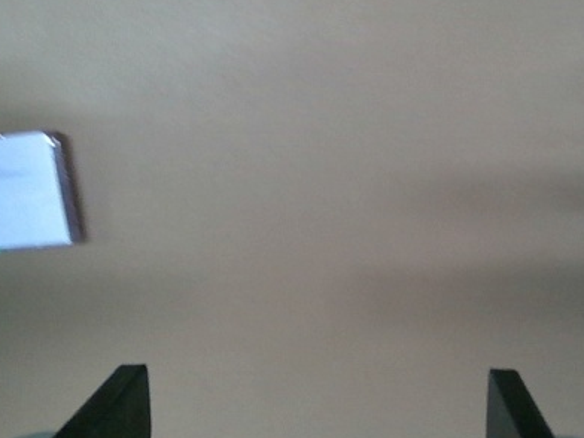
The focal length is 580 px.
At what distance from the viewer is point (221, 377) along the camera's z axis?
1.562 feet

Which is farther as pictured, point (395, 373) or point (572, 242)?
point (395, 373)

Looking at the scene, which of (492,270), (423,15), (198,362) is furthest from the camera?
(198,362)

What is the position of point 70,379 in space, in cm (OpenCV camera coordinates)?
(-17.7, 12.9, 50.2)

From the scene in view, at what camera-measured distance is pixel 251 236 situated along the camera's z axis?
446 millimetres

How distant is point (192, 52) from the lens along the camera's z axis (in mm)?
424

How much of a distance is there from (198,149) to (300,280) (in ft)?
0.408

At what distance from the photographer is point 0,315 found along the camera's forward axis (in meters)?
0.502

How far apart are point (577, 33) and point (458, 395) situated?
281 mm

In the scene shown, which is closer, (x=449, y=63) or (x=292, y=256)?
(x=449, y=63)

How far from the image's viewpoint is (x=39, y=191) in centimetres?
45.3

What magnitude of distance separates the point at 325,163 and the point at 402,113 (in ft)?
0.219

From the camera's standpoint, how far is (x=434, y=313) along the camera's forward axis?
0.431m

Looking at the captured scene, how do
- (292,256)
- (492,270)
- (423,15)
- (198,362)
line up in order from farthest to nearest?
(198,362)
(292,256)
(492,270)
(423,15)

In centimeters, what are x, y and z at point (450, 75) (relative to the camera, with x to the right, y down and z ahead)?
(11.2, -10.2, 39.1)

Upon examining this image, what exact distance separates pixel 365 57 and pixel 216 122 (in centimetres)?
12.0

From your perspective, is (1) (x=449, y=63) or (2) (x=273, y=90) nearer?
(1) (x=449, y=63)

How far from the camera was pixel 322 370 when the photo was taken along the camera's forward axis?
0.458 m

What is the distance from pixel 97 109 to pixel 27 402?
252mm

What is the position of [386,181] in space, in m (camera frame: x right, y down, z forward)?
(0.070, -0.028, 0.416)

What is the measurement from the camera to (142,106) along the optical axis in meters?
0.440

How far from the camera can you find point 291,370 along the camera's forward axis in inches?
18.23

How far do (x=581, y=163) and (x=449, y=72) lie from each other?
0.376 ft
